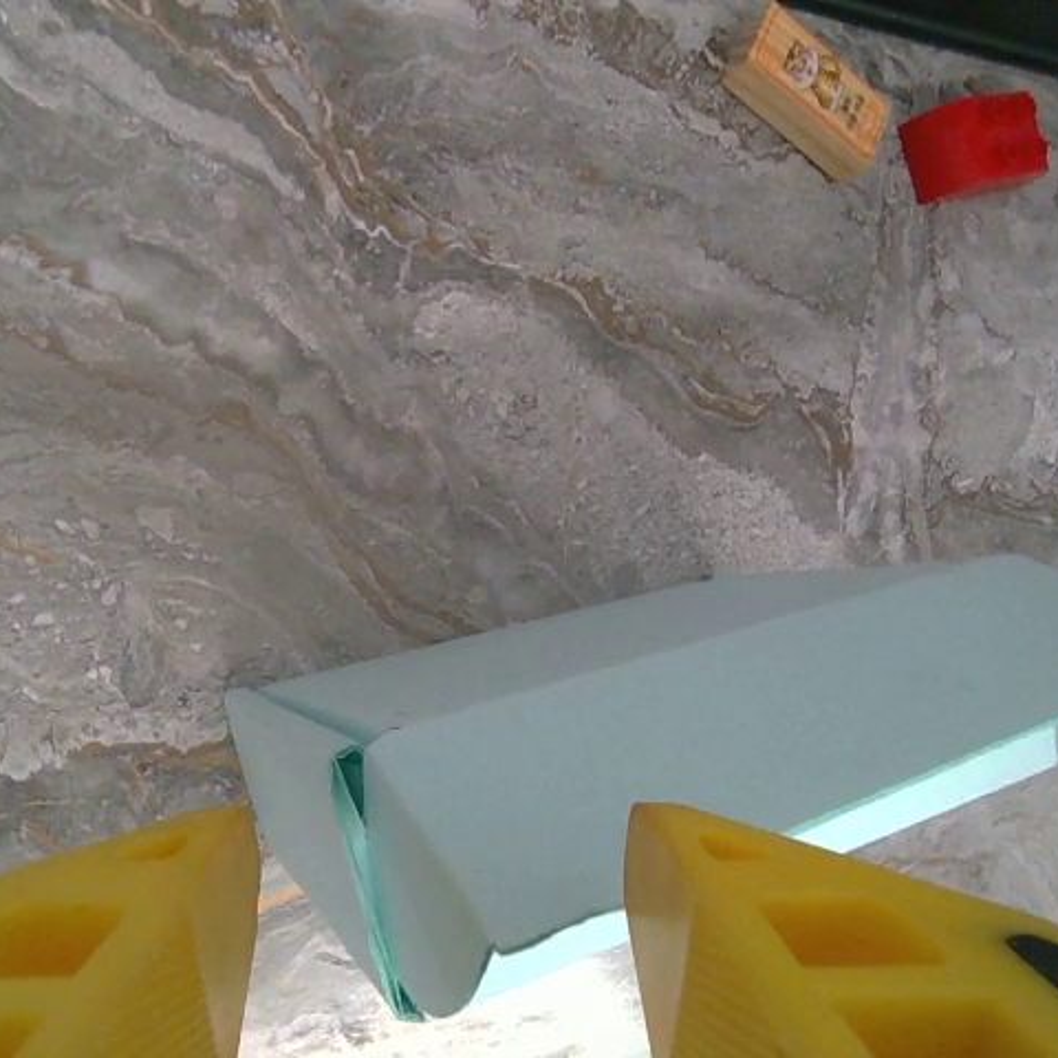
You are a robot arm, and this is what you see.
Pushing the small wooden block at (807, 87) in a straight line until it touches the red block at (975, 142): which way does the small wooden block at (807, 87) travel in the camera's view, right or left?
Right.
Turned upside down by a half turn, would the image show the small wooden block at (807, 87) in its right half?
No.
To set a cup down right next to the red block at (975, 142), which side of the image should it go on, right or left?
Right.
